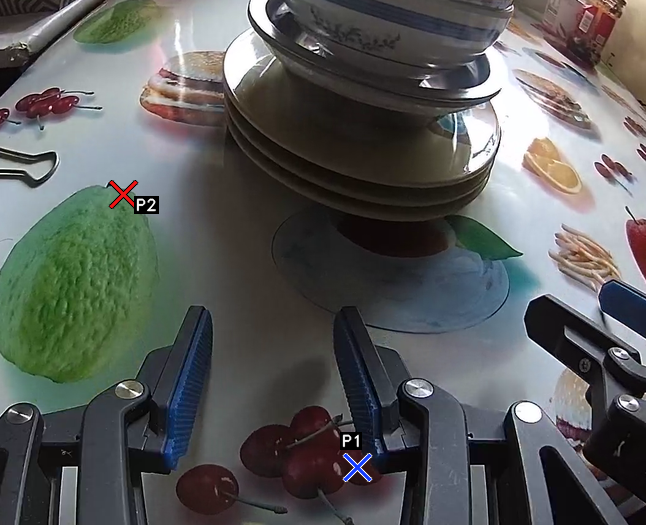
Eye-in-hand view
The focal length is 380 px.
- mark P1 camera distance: 11.3 centimeters
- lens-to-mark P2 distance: 14.9 centimeters
